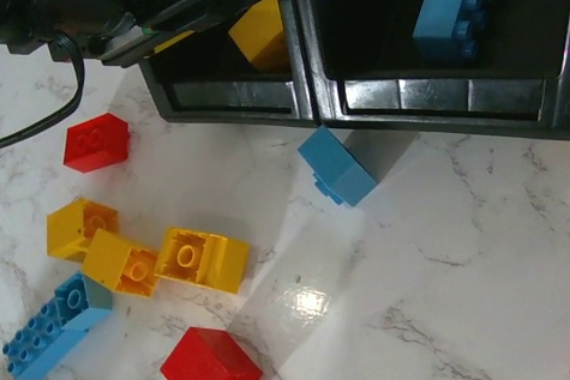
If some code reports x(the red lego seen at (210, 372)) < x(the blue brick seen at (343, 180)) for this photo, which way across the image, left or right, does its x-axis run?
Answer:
right
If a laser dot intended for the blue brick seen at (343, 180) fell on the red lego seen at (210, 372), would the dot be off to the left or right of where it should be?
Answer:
left
